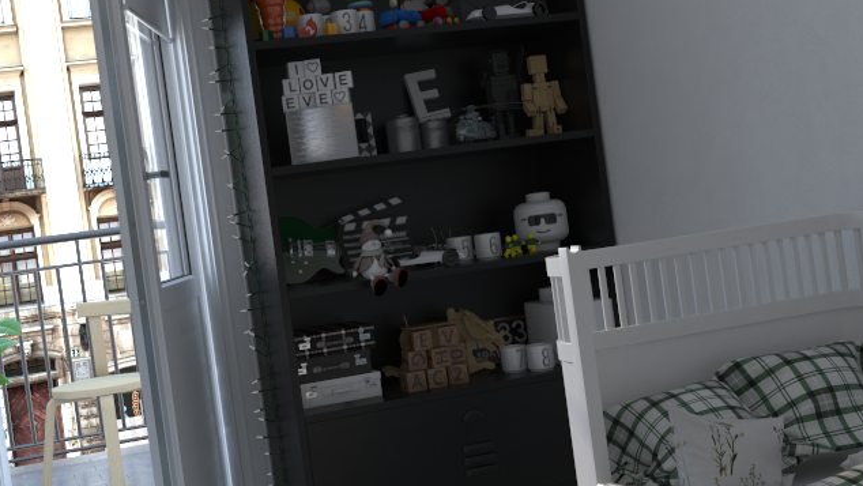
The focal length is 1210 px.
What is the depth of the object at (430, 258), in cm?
312.3
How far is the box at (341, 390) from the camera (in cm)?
312.7
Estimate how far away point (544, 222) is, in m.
3.190
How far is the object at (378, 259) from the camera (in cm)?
296.9
